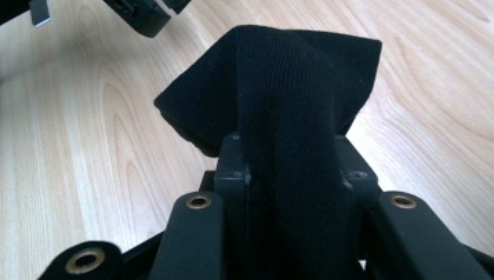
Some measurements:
**Question:** The spot at column 358, row 141 — depth? A rough figure will do.
**Answer:** approx. 20 cm

**Question:** how far away is the spot at column 289, row 101 from the camera in this shot
A rough figure will do.
**Answer:** approx. 8 cm

**Question:** How far does the camera sit from the spot at column 418, row 162? A rough figure will do.
**Answer:** approx. 18 cm

**Question:** Which of the spot at column 64, row 93 and the black knitted cloth @ column 278, row 83 is the camera farther from?
**Answer:** the spot at column 64, row 93

